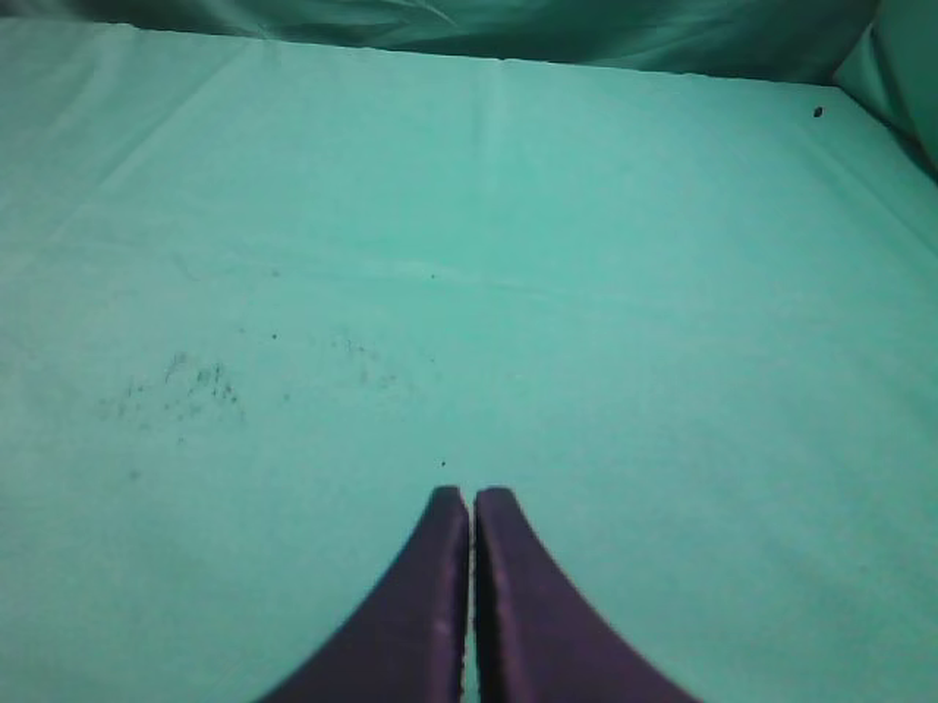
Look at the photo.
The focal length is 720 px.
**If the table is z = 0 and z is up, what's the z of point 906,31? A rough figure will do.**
3 inches.

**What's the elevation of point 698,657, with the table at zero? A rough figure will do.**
0 inches.

